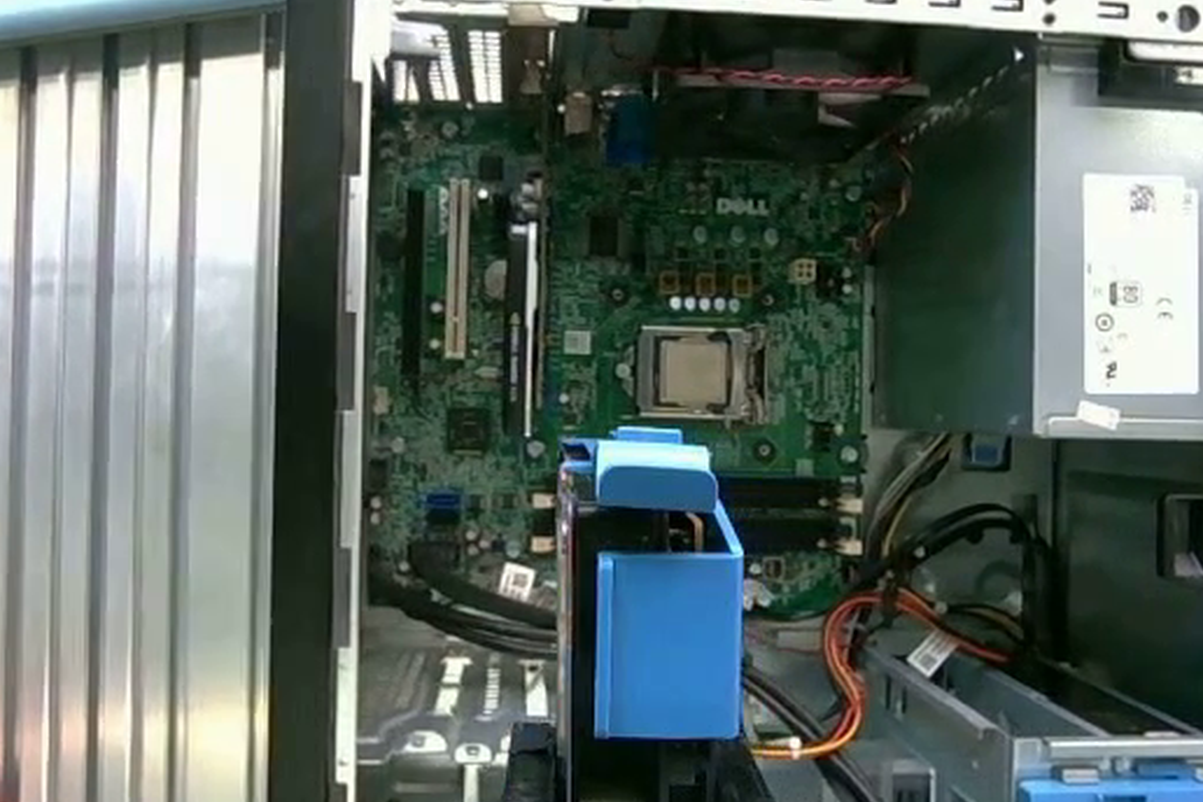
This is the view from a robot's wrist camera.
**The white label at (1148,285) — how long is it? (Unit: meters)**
0.078 m

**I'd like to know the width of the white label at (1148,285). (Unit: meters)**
0.042 m

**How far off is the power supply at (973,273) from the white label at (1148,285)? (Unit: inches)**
2.5 in

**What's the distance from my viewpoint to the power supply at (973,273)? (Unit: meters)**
0.368 m

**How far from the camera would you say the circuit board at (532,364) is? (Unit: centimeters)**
38.3 cm

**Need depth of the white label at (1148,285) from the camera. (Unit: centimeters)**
32.6 cm

